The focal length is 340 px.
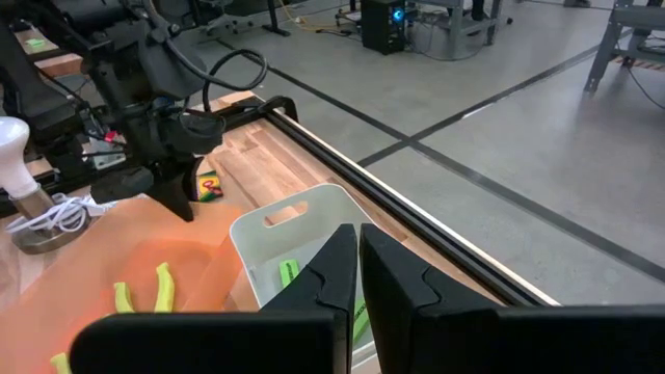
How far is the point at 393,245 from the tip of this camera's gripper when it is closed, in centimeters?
2.2

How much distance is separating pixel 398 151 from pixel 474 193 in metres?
0.54

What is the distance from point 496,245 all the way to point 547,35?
2980 mm

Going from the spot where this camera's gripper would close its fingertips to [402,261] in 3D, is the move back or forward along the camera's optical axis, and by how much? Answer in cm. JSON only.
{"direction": "back", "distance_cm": 3.1}

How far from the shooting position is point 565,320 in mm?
35

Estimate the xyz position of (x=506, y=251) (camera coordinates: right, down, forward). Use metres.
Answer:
(0.741, 0.284, 1.418)

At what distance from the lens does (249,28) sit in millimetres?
4807

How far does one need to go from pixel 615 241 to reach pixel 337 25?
3.85 m

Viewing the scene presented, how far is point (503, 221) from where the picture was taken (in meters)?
1.55

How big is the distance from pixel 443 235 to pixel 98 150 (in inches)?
24.53

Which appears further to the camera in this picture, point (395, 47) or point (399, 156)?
point (395, 47)

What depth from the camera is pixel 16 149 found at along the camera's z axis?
0.43 metres

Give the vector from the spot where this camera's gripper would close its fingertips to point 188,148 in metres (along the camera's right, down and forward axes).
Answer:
(-0.161, -0.057, 0.253)

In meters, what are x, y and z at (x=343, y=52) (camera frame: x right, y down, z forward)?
(0.142, -1.398, 3.600)

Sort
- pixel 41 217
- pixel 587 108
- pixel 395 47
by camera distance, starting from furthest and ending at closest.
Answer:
pixel 395 47
pixel 587 108
pixel 41 217

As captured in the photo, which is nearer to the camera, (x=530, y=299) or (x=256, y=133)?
(x=530, y=299)

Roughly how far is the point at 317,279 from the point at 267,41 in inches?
180.12

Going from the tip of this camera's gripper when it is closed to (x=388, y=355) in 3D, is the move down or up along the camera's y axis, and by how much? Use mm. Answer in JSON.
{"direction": "down", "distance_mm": 21}

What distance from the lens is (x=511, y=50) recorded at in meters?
3.17

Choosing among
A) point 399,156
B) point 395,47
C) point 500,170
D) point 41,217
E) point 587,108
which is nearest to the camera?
point 41,217

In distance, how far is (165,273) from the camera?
40.3 centimetres

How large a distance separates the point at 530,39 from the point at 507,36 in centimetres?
21.9

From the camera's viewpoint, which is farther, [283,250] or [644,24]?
[644,24]

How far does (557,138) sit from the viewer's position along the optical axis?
201.6cm

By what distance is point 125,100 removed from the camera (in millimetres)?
339

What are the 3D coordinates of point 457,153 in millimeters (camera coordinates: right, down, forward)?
(753, -183, 2000)

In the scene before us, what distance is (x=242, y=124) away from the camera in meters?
0.73
